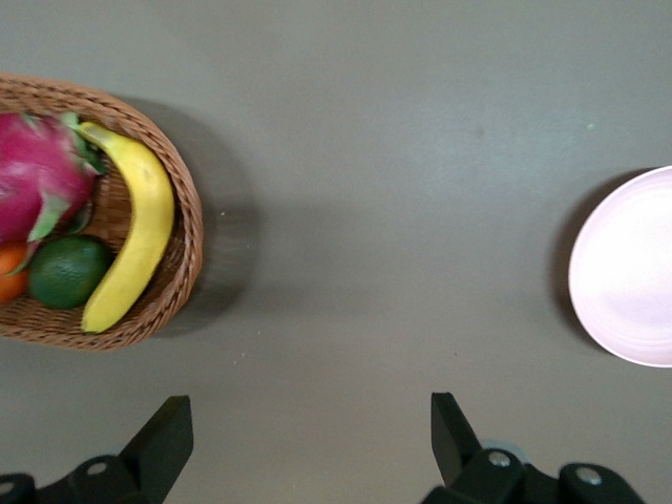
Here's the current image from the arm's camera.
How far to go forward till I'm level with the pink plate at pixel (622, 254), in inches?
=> 9.1 in
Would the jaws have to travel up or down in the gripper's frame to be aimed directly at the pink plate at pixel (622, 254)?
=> up
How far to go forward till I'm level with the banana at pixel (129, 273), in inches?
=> 8.1 in
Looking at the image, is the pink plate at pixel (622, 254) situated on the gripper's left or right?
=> right
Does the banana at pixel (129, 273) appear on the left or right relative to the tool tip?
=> left
